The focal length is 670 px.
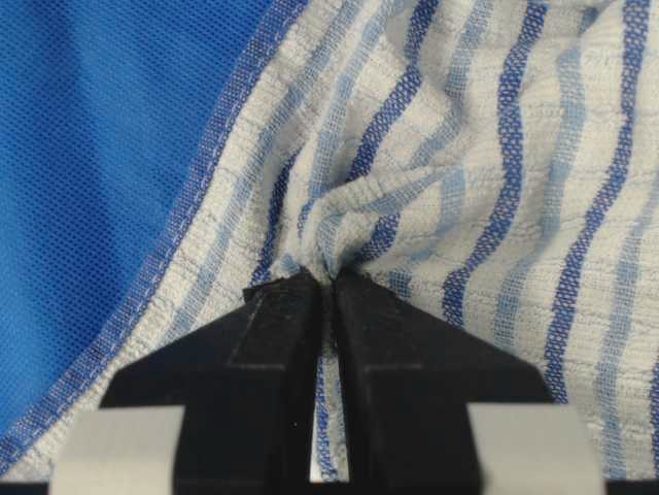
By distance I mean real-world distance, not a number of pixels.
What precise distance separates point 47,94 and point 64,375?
2.90 inches

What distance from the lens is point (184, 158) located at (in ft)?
0.57

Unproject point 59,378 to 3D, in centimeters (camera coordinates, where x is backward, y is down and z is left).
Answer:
(-17.7, 3.2, 7.0)

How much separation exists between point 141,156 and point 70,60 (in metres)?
0.03

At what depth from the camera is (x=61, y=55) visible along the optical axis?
6.77 inches

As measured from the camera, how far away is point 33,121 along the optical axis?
174 mm

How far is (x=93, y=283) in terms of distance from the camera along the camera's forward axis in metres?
0.17

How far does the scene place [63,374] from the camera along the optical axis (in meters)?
0.18

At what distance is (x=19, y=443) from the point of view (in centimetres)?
17.9

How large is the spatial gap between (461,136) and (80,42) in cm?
9.9

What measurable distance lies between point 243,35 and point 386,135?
0.05 meters

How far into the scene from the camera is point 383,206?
159 mm

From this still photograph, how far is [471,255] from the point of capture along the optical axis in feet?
0.53

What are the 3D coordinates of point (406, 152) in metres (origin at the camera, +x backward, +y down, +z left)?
(-0.162, -0.025, -0.020)

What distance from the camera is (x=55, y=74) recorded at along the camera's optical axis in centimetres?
17.3

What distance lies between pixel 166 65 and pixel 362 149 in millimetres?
53

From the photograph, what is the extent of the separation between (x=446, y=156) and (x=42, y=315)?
0.367 ft

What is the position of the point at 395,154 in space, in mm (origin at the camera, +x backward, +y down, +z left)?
(-163, -25, -17)
